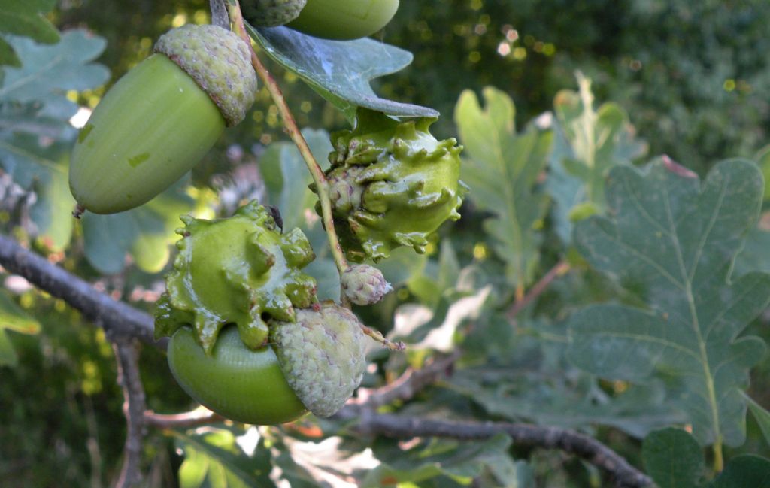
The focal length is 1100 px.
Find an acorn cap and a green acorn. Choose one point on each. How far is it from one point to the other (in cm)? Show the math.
Acorn cap: pixel (321, 356), depth: about 15.1 cm
Green acorn: pixel (162, 119), depth: about 15.1 cm
Gap across the image: about 3.9 cm
Depth gap = 15.1 - 15.1 = 0.0 cm
Total distance = sqrt(gap across the image^2 + depth gap^2) = sqrt(3.9^2 + 0.0^2) = 3.9 cm
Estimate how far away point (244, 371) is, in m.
0.152
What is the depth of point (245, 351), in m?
0.154
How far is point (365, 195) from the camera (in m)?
0.157
